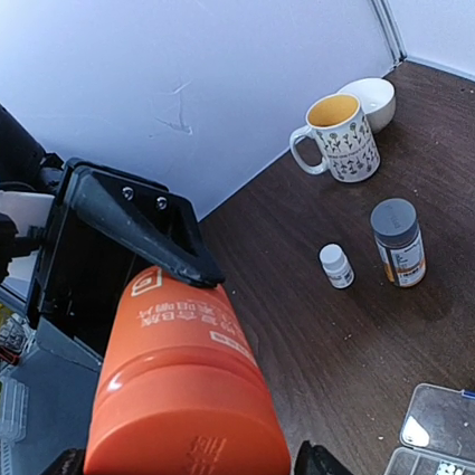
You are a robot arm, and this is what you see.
**Suppose this picture is shown in an ordinary, unmirrored preview. Does the orange bottle located at <188, 457> appear on the left or right side of the small white bottle located at <334, 263>?**
Left.

**Someone named the side of the orange bottle located at <188, 457> that the small white bottle located at <334, 263> is on and got it wrong. Which side did they name, right or left?**
Left.

**Suppose a depth sensor's output is colored so far things are bright and near things are dark. Which of the small white bottle located at <334, 263> or the orange bottle located at <188, 457> shows up brighter?**
The small white bottle.

**Turn the image a quarter turn anticlockwise: which of the small white bottle located at <334, 263> or the orange bottle located at <188, 457> is then nearer the left-hand edge?**
The small white bottle.

